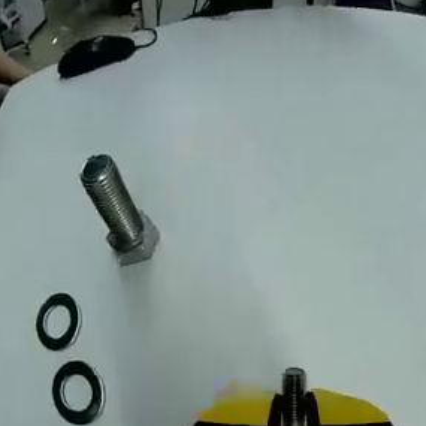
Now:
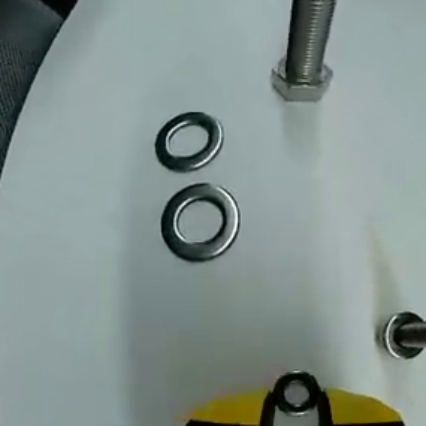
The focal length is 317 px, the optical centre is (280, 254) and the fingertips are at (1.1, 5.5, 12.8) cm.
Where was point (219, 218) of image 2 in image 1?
[90, 387]
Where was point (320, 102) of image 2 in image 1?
[153, 257]
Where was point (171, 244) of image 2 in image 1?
[63, 413]
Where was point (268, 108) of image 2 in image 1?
[110, 276]
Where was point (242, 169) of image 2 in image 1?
[100, 339]
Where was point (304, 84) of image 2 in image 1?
[134, 248]
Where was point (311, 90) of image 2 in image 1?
[140, 251]
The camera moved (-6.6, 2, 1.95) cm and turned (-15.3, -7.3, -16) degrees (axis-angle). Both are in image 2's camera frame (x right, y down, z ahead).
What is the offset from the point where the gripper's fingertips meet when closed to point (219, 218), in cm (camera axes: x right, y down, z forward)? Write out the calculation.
Same point in image 1: (90, 387)
Lens distortion: too large to triangulate
Depth by eye ≈ 13.9 cm
Right of the camera = (x − centre x) × depth ÷ focal length = (219 − 280) × 13.9 ÷ 317 = -2.7 cm
Down from the camera = (y − centre y) × depth ÷ focal length = (218 − 254) × 13.9 ÷ 317 = -1.6 cm
Offset = (right, down, depth) − fingertips = (-2.7, -1.6, 13.9) − (1.1, 5.5, 12.8) = (-3.8, -7.1, 1.1) cm
Would the fingertips close on that exact spot? no
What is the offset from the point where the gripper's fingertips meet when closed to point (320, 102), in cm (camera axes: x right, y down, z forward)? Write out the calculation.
Same point in image 1: (153, 257)
Lens distortion: too large to triangulate
Depth by eye ≈ 15.9 cm
Right of the camera ≈ 2.2 cm
Down from the camera ≈ -8.3 cm
Offset = (right, down, depth) − fingertips = (2.2, -8.3, 15.9) − (1.1, 5.5, 12.8) = (1.1, -13.8, 3.1) cm
Would the fingertips close on that exact spot? no
